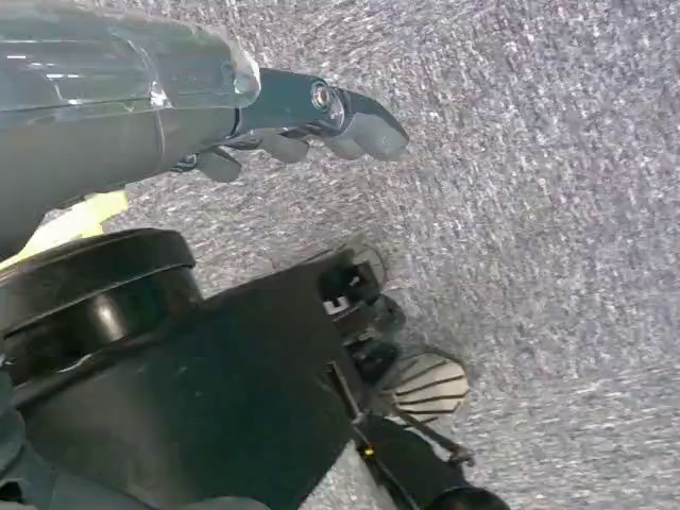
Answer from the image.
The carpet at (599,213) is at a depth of 0.440 metres.
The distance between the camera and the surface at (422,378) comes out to 0.472 metres.
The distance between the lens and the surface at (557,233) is 0.451 metres.
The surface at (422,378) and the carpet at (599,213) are 0.228 metres apart.
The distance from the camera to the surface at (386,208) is 0.497 metres.
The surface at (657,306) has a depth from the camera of 0.430 metres.
